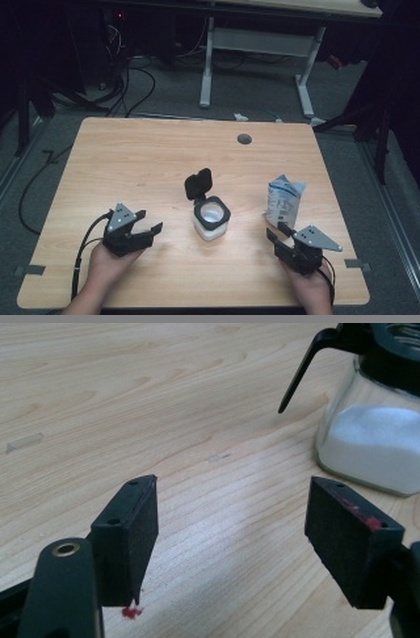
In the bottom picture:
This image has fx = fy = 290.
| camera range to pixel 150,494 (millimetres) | 90 |
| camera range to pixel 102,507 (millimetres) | 155 |
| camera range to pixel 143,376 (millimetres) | 253 |
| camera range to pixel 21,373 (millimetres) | 234 |
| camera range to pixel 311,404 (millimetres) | 252 |
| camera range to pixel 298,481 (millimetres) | 186 |
